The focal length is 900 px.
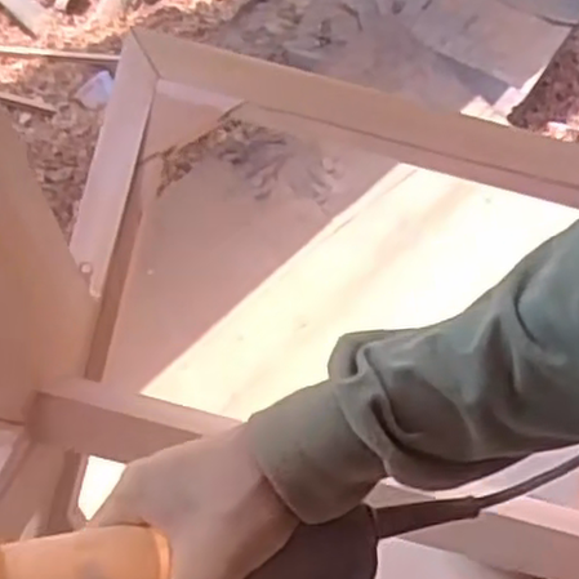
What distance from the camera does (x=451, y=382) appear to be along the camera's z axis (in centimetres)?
38.5

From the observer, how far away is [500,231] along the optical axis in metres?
1.329

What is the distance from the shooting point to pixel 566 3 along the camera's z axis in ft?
5.198

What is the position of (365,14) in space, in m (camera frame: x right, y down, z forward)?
(0.135, -0.482, 1.571)

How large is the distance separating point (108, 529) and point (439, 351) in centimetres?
17.9

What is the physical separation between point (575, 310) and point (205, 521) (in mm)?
183

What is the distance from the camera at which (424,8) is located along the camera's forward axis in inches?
62.41

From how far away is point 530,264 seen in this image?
0.409 metres

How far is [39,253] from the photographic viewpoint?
19.98 inches

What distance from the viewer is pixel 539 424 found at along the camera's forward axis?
39.6cm

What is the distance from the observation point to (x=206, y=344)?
49.80 inches

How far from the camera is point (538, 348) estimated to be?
0.377 metres

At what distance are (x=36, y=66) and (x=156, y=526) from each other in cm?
132.1

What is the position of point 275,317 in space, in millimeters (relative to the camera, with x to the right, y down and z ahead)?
(-19, 40, 1288)

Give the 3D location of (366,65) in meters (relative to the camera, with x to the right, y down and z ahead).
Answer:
(0.134, -0.386, 1.544)

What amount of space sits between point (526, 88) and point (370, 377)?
1.222 meters

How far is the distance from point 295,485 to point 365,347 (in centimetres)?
7.0
